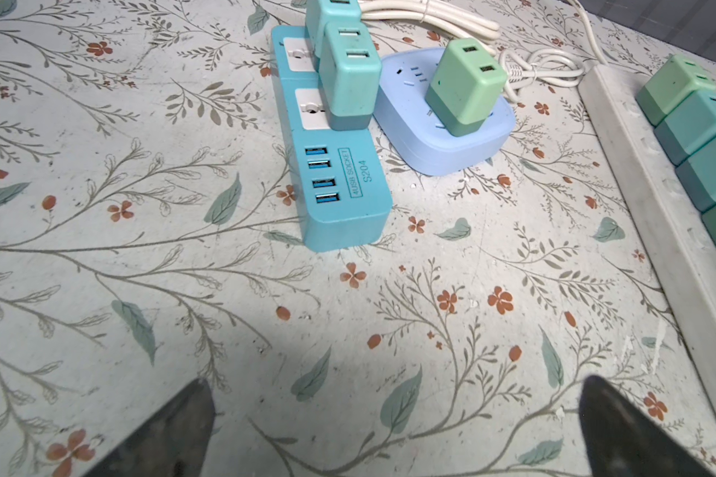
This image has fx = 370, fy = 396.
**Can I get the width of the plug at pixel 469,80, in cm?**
about 4.5cm

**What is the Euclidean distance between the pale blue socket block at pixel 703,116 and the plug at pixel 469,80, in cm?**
about 20.3cm

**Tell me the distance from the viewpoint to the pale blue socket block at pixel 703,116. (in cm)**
about 28.6cm

